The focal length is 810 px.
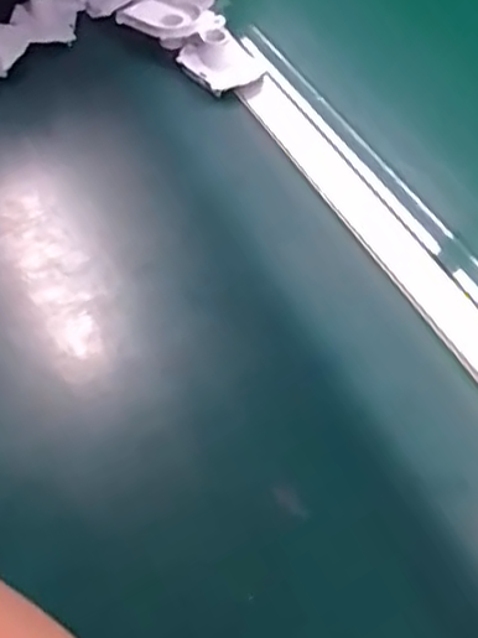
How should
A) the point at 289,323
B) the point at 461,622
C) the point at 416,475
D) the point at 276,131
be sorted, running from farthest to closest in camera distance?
the point at 276,131 > the point at 289,323 > the point at 416,475 > the point at 461,622

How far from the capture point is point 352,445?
0.517m

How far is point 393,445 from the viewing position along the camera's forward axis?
52.1 centimetres

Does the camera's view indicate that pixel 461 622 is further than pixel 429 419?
No

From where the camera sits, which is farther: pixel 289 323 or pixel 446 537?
pixel 289 323

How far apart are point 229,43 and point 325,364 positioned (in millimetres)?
372

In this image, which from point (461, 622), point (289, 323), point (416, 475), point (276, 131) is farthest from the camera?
point (276, 131)

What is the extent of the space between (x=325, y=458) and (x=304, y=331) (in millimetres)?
99

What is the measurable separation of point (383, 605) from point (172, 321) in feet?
0.754

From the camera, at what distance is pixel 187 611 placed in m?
0.471

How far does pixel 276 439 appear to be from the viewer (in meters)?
0.523

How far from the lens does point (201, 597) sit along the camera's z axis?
474 millimetres

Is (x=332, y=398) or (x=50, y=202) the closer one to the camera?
(x=332, y=398)

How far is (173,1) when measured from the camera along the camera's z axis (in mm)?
822

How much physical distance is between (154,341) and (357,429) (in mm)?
151

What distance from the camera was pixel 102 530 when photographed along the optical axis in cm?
50.2

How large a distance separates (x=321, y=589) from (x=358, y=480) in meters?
0.068

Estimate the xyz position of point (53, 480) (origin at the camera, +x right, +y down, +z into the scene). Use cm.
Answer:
(-11.7, 10.0, 52.3)

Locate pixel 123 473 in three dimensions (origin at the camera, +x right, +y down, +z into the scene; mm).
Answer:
(-73, 96, 523)

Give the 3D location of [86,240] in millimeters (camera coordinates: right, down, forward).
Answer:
(-118, -61, 621)

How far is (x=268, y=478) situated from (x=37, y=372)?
0.564 feet

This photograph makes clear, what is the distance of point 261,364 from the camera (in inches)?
21.81

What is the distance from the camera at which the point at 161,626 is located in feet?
1.540
